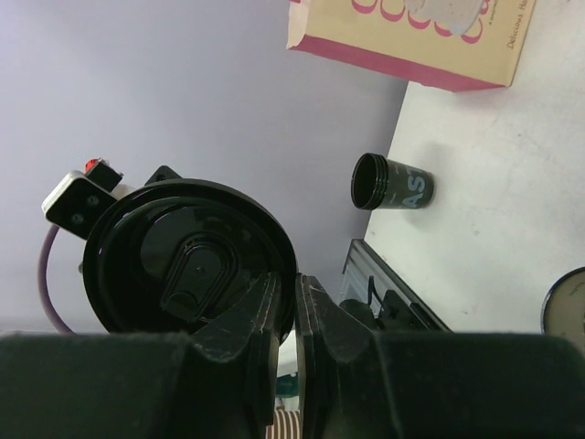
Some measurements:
Sweeping upward from the bottom border of the picture, would the black cup be reached before the lid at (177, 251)?
no
If this photo were mirrored left-to-right, would the black cup appear on the left or right of the lid?
left
When shrinking the frame from the left edge only, which survives the crop longest, the black cup or the lid?
the black cup
If you crop this photo from the bottom edge upward, is the lid the last of the two to be cut away, compared with the black cup?
no
Assuming the black cup and the lid were identical in real size, which would cover more pixels, the black cup or the lid?
the lid
